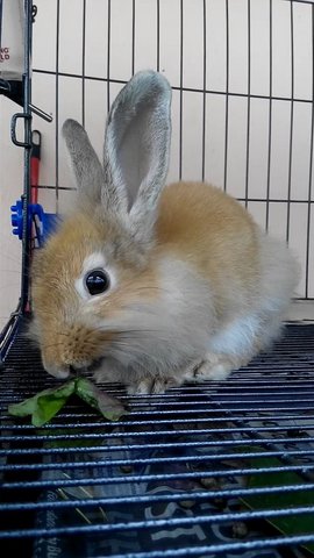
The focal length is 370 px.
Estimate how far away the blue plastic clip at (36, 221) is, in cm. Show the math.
Opposite edges: (10, 208), (57, 223)
Real size ≈ 4.0 cm
Size in pixels = √((57 - 10)² + (223 - 208)²) = 49 px
Depth = focal length · real size / size in pixels = 370 · 4.0 / 49 = 30.2 cm
